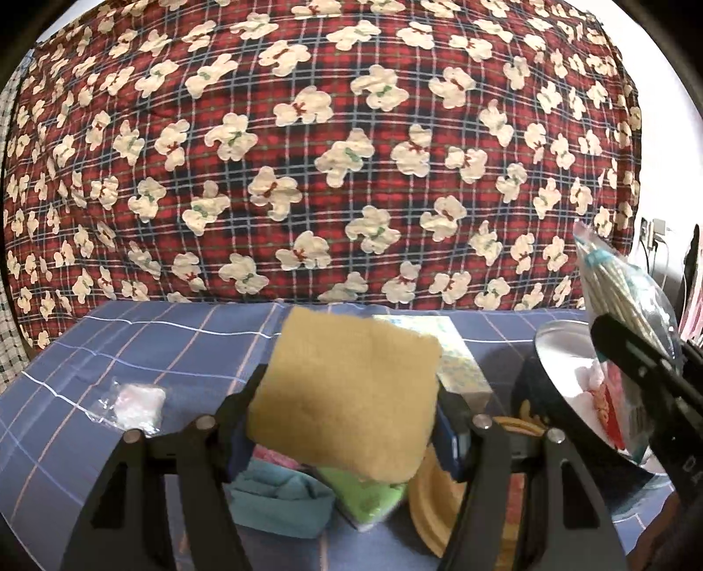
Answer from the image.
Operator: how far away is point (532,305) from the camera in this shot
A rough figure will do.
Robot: About 46 centimetres from the camera.
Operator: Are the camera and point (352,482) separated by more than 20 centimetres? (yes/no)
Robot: No.
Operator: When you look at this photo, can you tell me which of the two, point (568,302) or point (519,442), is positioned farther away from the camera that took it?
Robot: point (568,302)
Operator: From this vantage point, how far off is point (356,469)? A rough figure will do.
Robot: Point (356,469) sits about 7 centimetres away.
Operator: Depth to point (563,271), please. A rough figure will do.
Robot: That's 43 centimetres.
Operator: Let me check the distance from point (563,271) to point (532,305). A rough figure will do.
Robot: Close to 11 centimetres.
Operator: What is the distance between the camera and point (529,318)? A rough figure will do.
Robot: Estimated at 43 centimetres.
